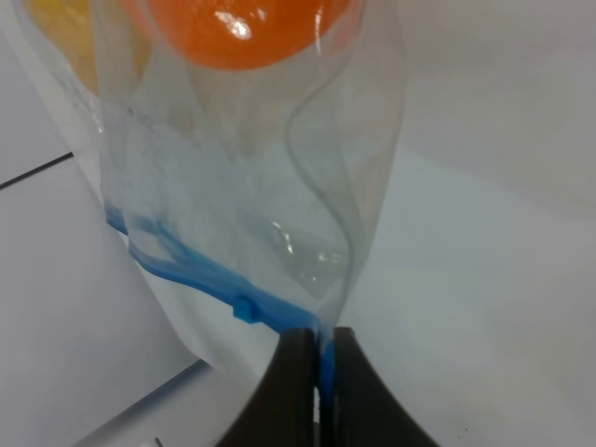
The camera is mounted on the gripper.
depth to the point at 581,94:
117 millimeters
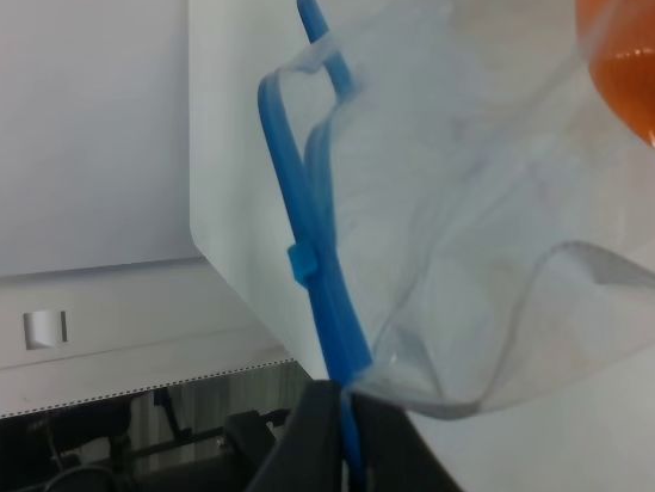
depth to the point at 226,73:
701 millimeters
